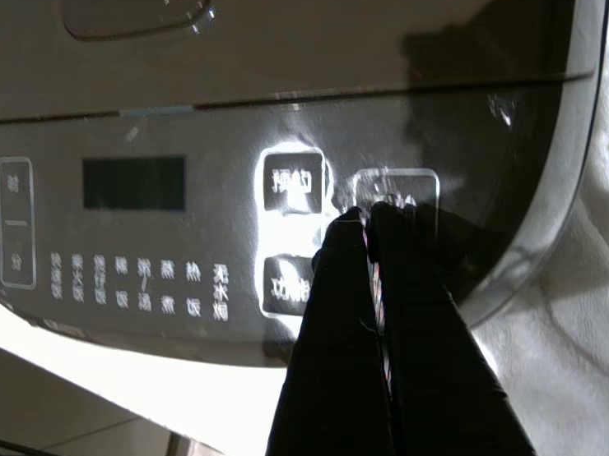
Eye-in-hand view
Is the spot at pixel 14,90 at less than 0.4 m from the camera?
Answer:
Yes.
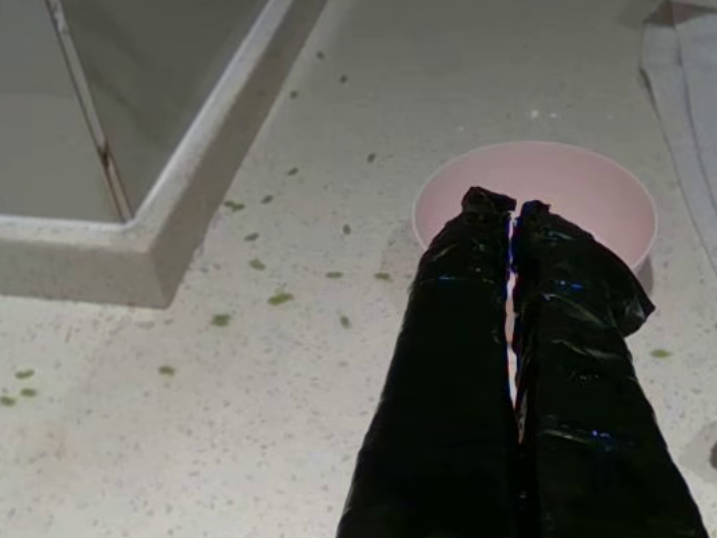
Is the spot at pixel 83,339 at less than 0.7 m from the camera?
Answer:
Yes.
